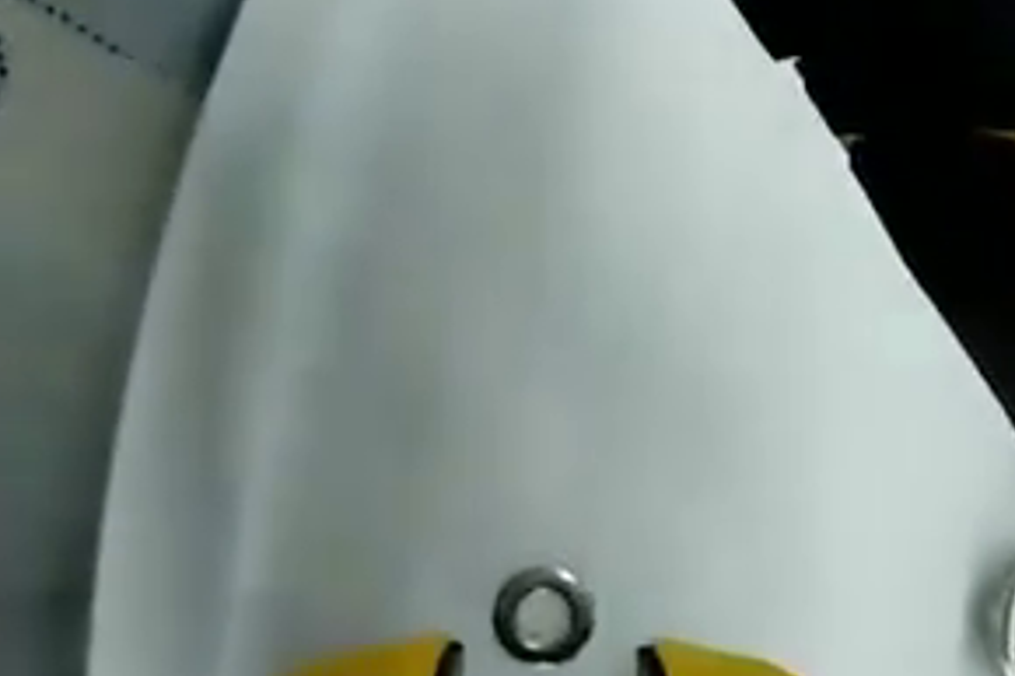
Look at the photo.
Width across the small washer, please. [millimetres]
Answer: 19 mm
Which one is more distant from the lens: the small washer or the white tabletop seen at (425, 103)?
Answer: the white tabletop
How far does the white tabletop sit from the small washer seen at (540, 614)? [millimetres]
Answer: 115 mm
